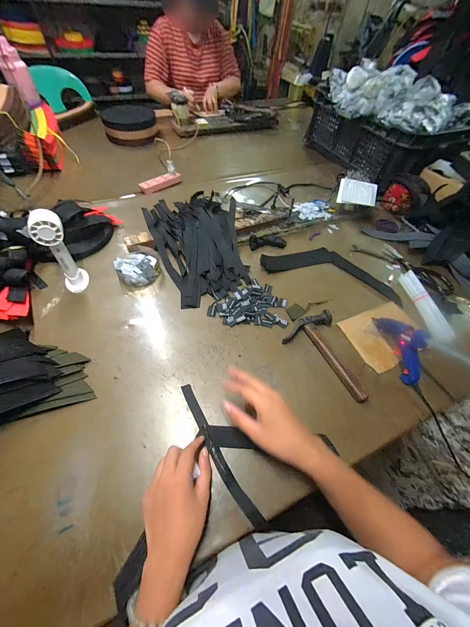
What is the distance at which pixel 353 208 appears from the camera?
75.4cm

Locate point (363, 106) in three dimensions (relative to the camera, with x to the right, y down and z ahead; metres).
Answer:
(0.426, -0.682, 0.808)

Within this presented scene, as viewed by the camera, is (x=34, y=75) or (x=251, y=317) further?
(x=34, y=75)

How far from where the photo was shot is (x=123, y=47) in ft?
6.149

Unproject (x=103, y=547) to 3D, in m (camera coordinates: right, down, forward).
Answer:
(-0.169, 0.301, 0.315)

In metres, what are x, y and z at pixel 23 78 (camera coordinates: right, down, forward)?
(-0.816, -0.905, 0.943)

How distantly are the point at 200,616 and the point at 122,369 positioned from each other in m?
0.337

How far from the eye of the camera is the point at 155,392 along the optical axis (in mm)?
431

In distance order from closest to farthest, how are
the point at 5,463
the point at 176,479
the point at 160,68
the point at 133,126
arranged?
the point at 176,479, the point at 5,463, the point at 133,126, the point at 160,68

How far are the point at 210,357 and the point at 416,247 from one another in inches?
25.87

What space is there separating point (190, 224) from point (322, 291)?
0.363 m

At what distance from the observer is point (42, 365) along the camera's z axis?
1.384ft

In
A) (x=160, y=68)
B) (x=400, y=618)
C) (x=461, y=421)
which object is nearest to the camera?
(x=400, y=618)

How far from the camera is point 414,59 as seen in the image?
0.953m

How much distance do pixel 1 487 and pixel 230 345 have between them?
39.5cm

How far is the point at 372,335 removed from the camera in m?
0.528

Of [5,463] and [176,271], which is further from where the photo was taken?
[176,271]

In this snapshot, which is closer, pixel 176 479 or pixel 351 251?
pixel 176 479

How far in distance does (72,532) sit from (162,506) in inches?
5.40

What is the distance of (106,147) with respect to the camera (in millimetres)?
1008

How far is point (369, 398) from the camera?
45.0 cm

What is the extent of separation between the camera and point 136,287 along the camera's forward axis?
561 millimetres

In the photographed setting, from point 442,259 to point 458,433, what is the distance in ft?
1.447
